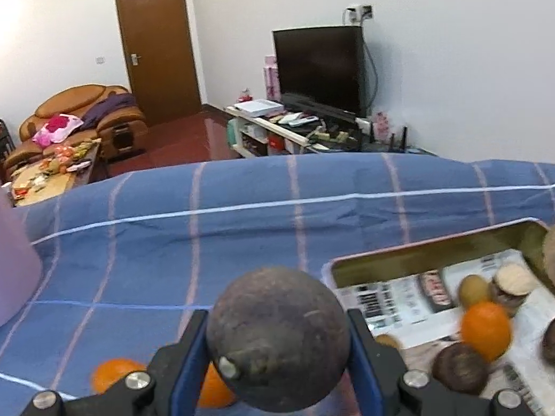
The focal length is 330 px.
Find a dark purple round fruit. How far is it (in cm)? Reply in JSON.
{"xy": [278, 337], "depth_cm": 8.5}
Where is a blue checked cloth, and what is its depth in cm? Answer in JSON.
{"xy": [135, 251], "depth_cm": 28.8}
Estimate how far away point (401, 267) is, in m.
0.23
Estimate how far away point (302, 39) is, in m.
1.57
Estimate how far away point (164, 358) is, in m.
0.09
